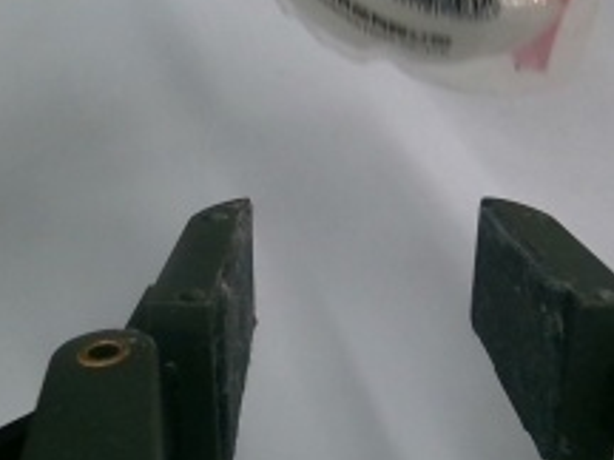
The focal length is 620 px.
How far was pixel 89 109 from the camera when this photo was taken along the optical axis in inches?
12.09

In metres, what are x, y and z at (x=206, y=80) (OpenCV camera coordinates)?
(-0.049, -0.072, 0.298)

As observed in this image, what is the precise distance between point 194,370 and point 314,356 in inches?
5.39

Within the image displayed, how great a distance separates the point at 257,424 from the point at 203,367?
5.26 inches

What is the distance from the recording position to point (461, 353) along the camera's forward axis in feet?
0.644

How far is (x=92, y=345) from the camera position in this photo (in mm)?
71

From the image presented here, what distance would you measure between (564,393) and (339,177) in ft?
0.581

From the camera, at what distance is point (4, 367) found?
23.5 cm

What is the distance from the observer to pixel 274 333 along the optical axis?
0.708 feet

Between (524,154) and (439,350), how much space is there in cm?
8.6

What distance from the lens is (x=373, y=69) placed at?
27.6 centimetres

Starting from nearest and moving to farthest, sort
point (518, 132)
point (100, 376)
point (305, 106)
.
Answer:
point (100, 376) < point (518, 132) < point (305, 106)

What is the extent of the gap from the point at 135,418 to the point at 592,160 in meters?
0.210

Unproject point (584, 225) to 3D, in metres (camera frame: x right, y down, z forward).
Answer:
(0.096, -0.001, 0.211)

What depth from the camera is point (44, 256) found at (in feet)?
0.854

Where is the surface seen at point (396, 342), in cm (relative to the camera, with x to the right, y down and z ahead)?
(3.0, 3.7, 20.4)

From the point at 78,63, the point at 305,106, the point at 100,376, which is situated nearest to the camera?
the point at 100,376

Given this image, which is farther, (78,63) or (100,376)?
(78,63)

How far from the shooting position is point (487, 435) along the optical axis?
18.1 cm

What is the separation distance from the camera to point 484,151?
238 mm

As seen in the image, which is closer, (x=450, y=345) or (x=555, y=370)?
(x=555, y=370)

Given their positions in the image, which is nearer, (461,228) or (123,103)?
(461,228)
